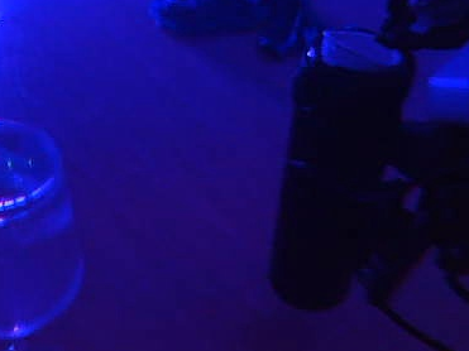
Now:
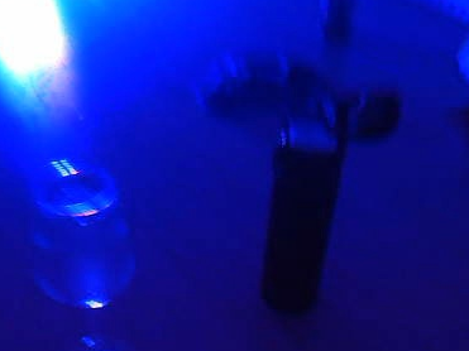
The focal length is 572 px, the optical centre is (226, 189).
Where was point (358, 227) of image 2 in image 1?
hidden
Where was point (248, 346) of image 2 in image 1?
out of view
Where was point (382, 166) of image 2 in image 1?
hidden
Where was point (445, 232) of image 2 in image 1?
hidden
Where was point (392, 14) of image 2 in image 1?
out of view
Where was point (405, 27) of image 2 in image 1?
out of view
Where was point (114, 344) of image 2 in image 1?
out of view
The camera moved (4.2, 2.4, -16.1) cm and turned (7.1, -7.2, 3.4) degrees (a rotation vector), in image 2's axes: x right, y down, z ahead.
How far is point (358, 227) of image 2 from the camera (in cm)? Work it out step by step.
In image 1: hidden, so can't triangulate
Estimated depth: about 74.7 cm
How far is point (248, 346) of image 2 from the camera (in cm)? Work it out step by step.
In image 1: out of view, so can't triangulate
Estimated depth: about 59.2 cm
